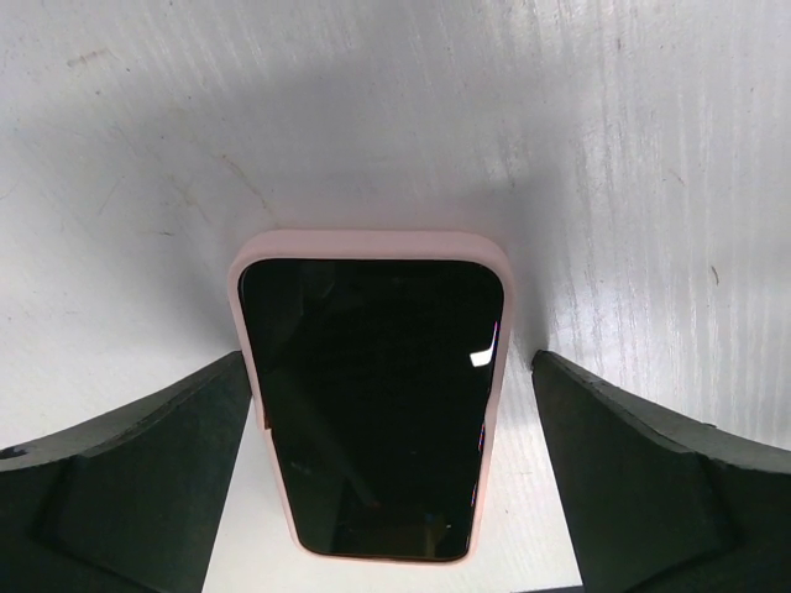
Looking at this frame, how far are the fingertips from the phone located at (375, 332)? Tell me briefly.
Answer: 0.7 inches in a straight line.
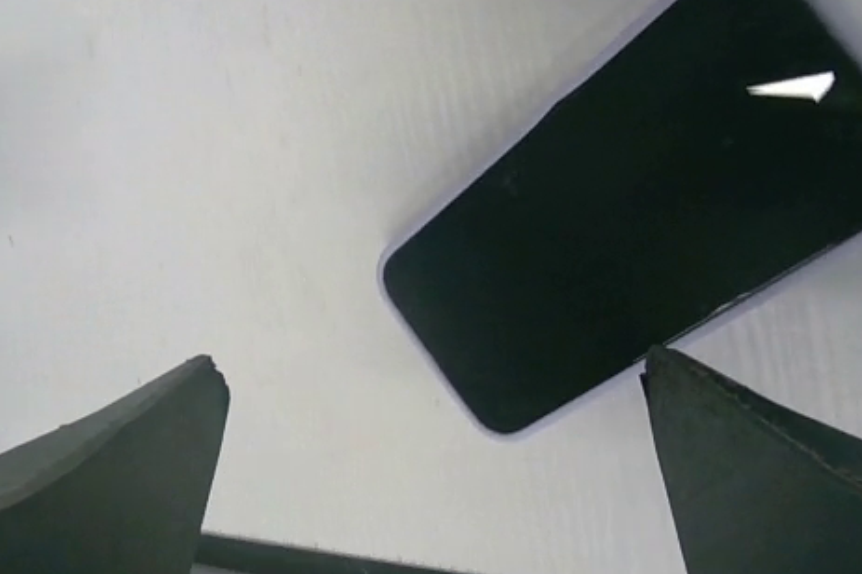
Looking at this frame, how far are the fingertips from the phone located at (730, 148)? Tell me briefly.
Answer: 3.7 inches in a straight line.
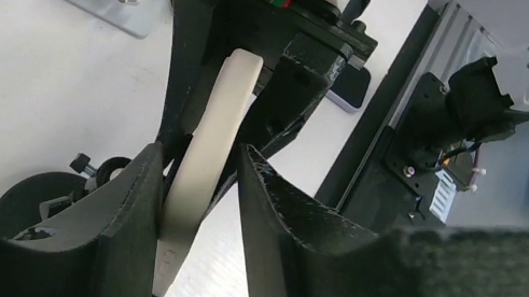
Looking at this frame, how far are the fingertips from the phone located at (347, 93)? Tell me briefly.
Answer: 17.3 inches in a straight line.
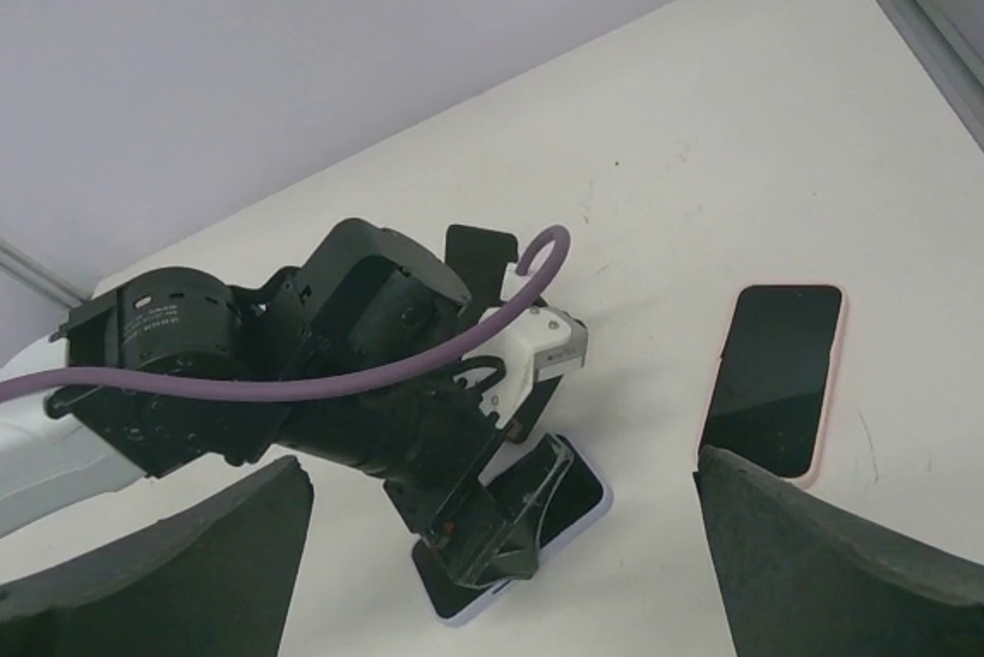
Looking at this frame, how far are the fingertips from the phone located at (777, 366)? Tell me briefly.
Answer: 13.5 inches in a straight line.
